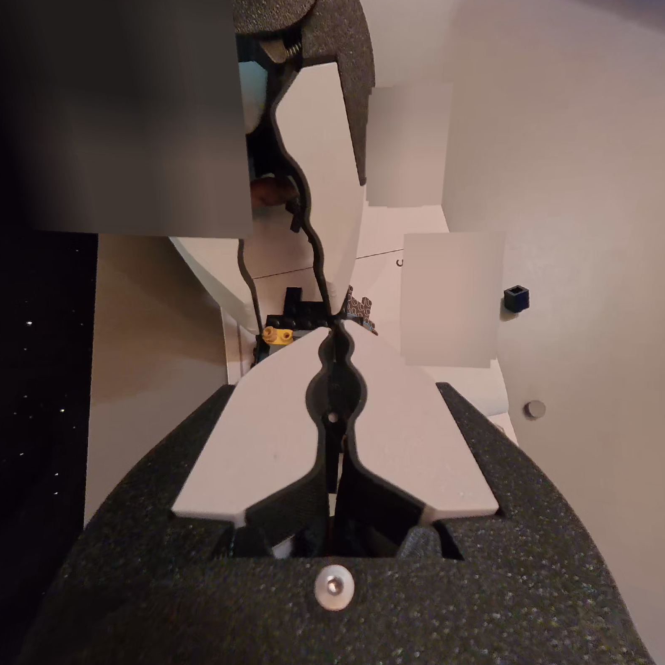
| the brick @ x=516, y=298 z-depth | 161 mm |
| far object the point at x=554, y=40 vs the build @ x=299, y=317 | The point at x=554, y=40 |
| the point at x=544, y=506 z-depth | 61 mm |
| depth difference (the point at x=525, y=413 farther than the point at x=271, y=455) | 82 mm |
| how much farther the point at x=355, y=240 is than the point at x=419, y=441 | 72 mm |
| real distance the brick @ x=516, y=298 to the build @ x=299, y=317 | 105 mm |
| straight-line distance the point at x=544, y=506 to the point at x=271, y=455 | 55 mm |
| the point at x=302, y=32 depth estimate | 121 mm |
